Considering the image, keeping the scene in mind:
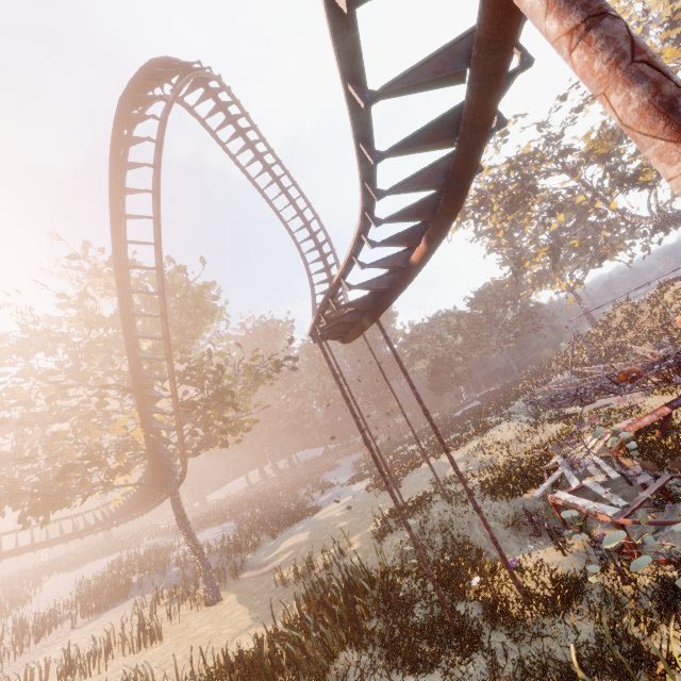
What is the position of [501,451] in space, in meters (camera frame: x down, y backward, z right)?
(7.10, -21.75, 10.30)

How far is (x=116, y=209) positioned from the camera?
39.5 feet

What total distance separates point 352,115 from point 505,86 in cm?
193

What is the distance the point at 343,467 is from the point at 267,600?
41880 mm

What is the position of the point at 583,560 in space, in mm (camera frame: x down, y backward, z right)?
(6519, -10102, 7213)

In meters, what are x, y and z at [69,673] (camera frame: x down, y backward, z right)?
(13.73, -14.05, -11.18)

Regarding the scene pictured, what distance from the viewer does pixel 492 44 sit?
2883 millimetres

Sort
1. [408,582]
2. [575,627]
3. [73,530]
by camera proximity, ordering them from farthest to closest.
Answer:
1. [73,530]
2. [408,582]
3. [575,627]

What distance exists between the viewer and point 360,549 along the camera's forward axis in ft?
54.3

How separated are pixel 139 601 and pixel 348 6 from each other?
28.0 m

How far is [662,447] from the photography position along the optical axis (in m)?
13.2

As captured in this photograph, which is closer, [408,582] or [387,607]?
[387,607]

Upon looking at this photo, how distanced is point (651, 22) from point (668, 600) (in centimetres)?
5737

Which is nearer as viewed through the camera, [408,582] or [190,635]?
[408,582]

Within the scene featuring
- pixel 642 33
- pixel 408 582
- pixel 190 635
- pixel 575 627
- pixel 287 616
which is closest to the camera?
pixel 575 627

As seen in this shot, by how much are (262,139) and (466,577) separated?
22.6 metres

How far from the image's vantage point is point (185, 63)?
14.2m

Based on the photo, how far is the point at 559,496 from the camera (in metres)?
12.0

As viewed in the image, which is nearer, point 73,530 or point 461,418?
point 73,530

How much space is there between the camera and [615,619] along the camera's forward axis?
779 centimetres

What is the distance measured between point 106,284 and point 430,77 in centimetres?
1941

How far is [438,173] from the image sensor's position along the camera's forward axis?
504 cm

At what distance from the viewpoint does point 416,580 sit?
11.1 metres
